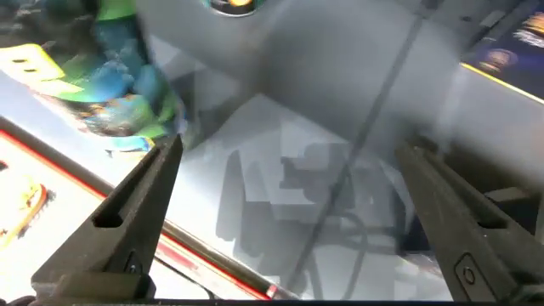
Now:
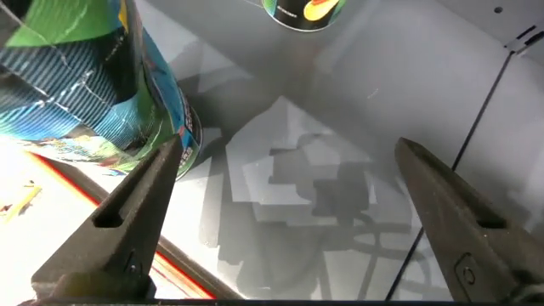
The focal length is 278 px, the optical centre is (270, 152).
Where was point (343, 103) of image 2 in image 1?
[277, 72]
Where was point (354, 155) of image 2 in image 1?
[288, 113]
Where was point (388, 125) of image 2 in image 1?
[317, 87]
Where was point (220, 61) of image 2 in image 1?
[170, 49]
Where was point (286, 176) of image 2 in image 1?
[230, 135]
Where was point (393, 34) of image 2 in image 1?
[319, 12]
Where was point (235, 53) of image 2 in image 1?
[182, 41]
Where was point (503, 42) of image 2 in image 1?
[409, 8]
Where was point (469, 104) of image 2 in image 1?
[387, 63]
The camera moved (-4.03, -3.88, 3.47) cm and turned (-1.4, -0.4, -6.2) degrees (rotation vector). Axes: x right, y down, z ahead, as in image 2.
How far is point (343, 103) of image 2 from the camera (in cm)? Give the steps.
In image 1: (277, 72)
Lens distortion: small
With the camera's turn undone = (277, 72) rotated by (1.4, 0.4, 6.2) degrees = (288, 66)
Shift in x = 288 - 343 = -55 px
Pixels from centre = 288 - 270 = 18 px
Depth = (focal length * move right - pixels from centre * move ahead) / shift = (278 * (-4.03) - 18 * 3.47) / (-55) = (-1120.34 - 62.46) / (-55) = -1182.8 / (-55) = 21.5 cm
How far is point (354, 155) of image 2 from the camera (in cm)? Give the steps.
In image 1: (288, 113)
Lens distortion: small
With the camera's turn undone = (288, 113) rotated by (1.4, 0.4, 6.2) degrees = (295, 108)
Shift in x = 295 - 354 = -59 px
Pixels from centre = 295 - 270 = 25 px
Depth = (focal length * move right - pixels from centre * move ahead) / shift = (278 * (-4.03) - 25 * 3.47) / (-59) = (-1120.34 - 86.75) / (-59) = -1207.09 / (-59) = 20.5 cm
